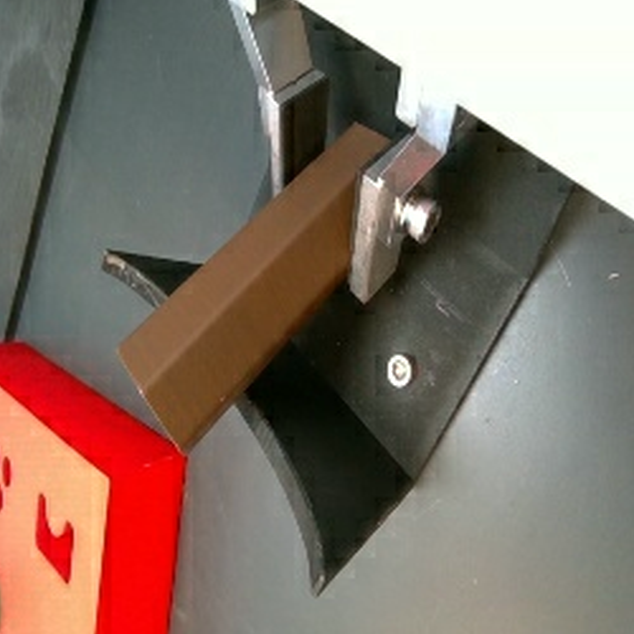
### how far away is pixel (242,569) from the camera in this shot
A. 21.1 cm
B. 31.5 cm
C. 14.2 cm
A.

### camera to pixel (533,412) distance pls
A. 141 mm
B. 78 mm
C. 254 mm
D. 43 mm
A.

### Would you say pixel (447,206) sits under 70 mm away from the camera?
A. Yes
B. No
B.

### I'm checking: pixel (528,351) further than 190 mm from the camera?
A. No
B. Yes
A.

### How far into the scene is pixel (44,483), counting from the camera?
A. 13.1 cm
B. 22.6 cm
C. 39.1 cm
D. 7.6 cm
B.

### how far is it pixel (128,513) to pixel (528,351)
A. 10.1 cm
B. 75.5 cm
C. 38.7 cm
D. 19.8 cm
D.

